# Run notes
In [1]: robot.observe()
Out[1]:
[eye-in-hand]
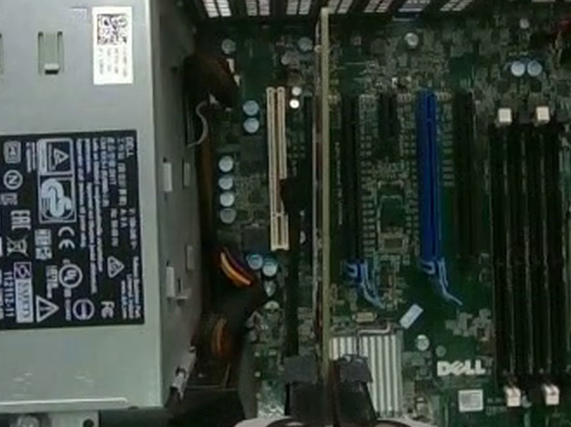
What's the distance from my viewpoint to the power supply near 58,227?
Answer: Depth: 225 mm.
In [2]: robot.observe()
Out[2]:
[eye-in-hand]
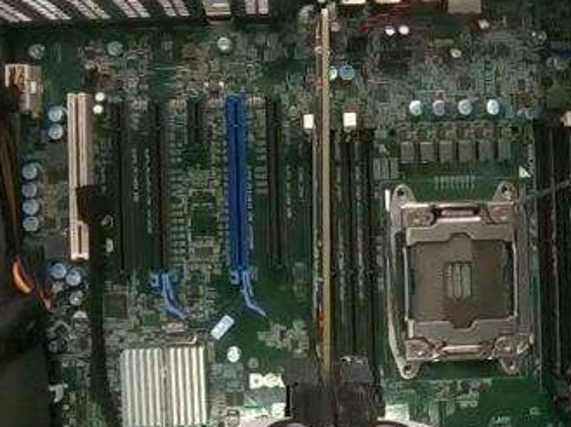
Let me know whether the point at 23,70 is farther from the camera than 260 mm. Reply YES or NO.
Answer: YES
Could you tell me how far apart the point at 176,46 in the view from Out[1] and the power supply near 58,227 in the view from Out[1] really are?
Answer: Looks like 104 mm.
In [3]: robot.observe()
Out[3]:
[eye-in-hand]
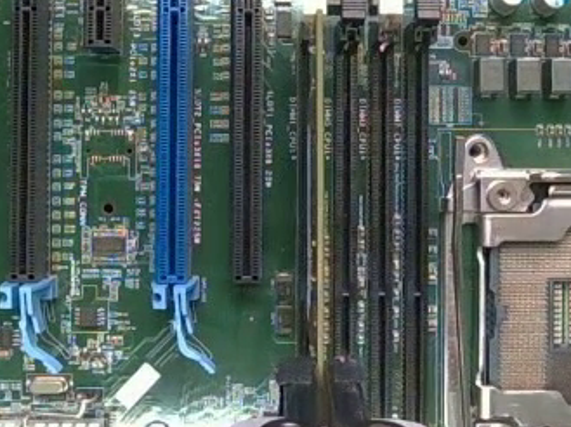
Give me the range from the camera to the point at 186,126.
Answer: About 190 mm.
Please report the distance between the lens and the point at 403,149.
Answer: Roughly 196 mm.
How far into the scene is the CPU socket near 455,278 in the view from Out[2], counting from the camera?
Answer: Roughly 368 mm from the viewpoint.
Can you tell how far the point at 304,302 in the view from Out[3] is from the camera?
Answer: 200 mm.
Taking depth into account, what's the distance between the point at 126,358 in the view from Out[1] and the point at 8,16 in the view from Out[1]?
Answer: Roughly 119 mm in a straight line.
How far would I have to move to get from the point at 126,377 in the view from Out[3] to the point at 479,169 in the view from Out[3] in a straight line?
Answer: Somewhere around 118 mm.
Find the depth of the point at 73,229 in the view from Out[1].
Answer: It's about 225 mm away.
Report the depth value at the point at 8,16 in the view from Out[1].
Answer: 219 mm or so.
